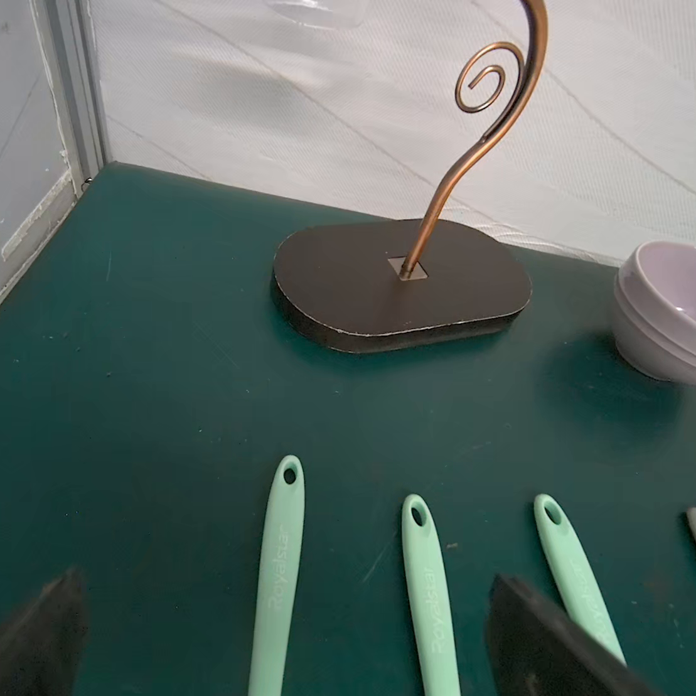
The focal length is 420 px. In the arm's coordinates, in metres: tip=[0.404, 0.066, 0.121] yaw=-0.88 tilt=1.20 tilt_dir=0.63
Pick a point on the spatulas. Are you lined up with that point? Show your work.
Spatulas: at (426, 605)
Where the gripper would land if lowered vertically: (251, 675)
Offset right in the picture ≈ 0.079 m
Offset up in the picture ≈ 0.026 m
Picture right, in the arm's axes = (cos(yaw), sin(yaw)) = (cos(-0.88), sin(-0.88)) = (0.637, -0.771)
Picture up, in the arm's axes = (-sin(yaw), cos(yaw)) = (0.771, 0.637)
Move = offset right × picture right + offset up × picture up = 0.079 × (0.637, -0.771) + 0.026 × (0.771, 0.637) = (0.070, -0.044) m
New position = tip + move = (0.404, 0.066) + (0.070, -0.044) = (0.474, 0.022) m
Length of the move = √(0.070² + (-0.044)²) = 0.083 m
Lined up (within 0.02 m)? 0.083 ≥ 0.02, so no
